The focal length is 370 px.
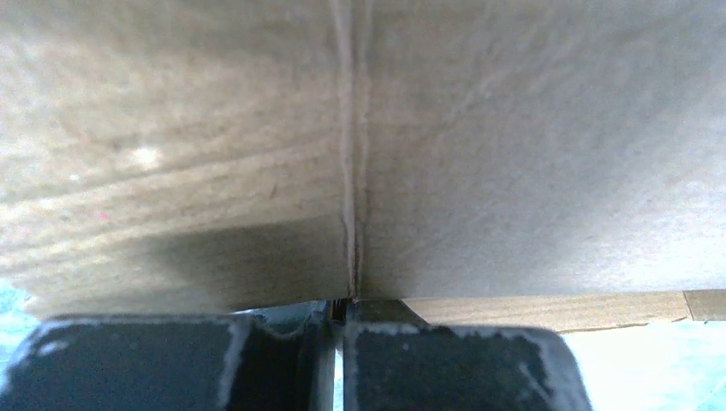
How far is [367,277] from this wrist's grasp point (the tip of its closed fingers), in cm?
6.5

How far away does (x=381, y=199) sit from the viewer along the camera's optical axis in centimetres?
6.3

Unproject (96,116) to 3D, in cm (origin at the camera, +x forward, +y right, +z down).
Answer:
(4.5, -3.2, -1.1)

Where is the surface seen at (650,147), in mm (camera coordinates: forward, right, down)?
(59, 47, -10)

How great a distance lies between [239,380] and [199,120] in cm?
3.1

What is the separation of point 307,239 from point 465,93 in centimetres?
3.9

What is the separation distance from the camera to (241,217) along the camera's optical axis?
6.3 centimetres

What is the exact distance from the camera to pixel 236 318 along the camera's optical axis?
3.5 cm

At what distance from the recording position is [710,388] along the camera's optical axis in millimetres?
298

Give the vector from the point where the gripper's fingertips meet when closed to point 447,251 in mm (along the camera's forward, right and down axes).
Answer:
(-68, 25, -8)

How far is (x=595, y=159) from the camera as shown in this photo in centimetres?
6.1

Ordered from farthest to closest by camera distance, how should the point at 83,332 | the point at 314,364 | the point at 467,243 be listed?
the point at 467,243
the point at 314,364
the point at 83,332

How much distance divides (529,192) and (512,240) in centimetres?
1.7

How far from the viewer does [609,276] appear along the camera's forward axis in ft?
0.33

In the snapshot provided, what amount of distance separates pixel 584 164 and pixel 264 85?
0.05m

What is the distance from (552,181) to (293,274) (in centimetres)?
5.4

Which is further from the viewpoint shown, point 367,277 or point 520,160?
point 367,277

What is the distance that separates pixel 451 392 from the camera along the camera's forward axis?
0.099 feet

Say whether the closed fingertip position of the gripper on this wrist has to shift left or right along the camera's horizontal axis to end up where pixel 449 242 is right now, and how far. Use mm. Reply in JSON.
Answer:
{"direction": "right", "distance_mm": 25}

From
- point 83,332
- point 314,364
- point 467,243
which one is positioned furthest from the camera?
point 467,243

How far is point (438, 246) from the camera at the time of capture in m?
0.08

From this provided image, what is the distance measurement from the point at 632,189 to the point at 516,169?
0.087 ft

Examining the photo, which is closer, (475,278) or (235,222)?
(235,222)

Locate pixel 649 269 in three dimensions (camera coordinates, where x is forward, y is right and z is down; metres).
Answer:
(0.101, 0.079, 0.017)

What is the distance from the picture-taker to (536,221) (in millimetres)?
74
